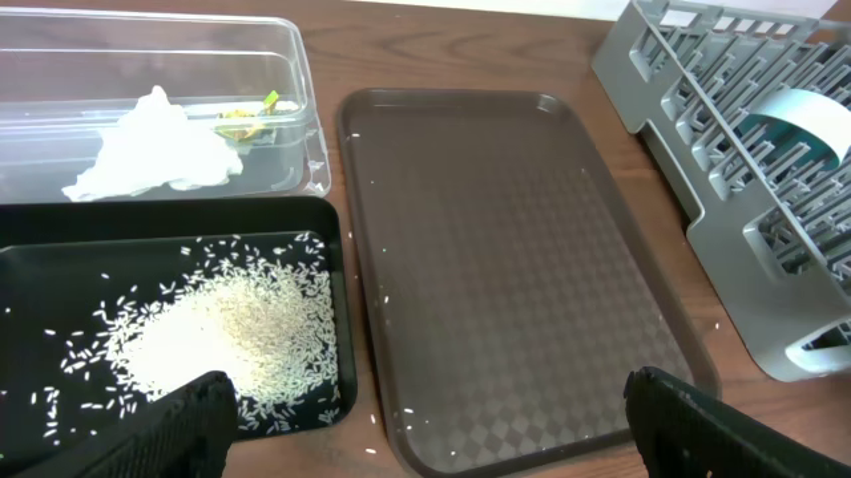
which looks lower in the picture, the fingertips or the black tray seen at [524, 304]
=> The fingertips
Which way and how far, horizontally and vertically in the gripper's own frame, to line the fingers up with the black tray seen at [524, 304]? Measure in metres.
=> Right 0.087 m; down 0.154 m
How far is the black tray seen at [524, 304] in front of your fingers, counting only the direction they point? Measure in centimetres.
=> Approx. 25.7 cm
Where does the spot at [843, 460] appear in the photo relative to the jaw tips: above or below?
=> Below
